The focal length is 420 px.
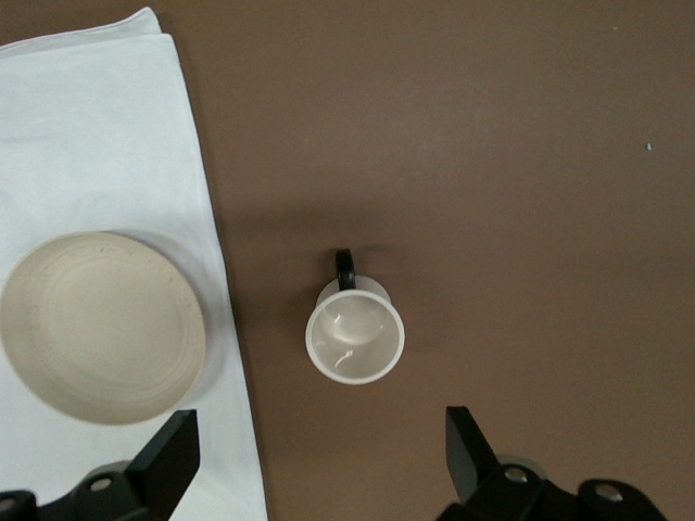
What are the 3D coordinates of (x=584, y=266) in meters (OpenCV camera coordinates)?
(0.270, 0.005, 0.480)

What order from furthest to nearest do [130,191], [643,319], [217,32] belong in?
1. [643,319]
2. [130,191]
3. [217,32]

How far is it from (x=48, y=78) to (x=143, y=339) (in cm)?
29.8

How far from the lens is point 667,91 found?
0.441 m

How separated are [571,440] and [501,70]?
45.2 centimetres

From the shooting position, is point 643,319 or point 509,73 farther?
point 643,319

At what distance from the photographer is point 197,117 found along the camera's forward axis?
0.449m

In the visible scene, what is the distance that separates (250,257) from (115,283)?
157mm

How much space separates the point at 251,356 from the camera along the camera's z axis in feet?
1.657

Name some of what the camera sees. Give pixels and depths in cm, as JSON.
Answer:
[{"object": "white mug", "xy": [355, 337], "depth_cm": 49.0}, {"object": "gray plate", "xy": [101, 326], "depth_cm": 48.8}]

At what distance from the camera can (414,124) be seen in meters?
0.450

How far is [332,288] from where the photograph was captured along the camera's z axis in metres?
0.456

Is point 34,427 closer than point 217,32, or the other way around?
point 217,32

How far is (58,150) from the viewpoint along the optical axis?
0.452 m

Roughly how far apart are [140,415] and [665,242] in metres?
0.641

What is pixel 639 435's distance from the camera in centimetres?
52.4

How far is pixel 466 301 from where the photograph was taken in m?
0.490

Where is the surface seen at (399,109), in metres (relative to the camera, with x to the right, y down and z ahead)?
(0.052, -0.163, 0.447)
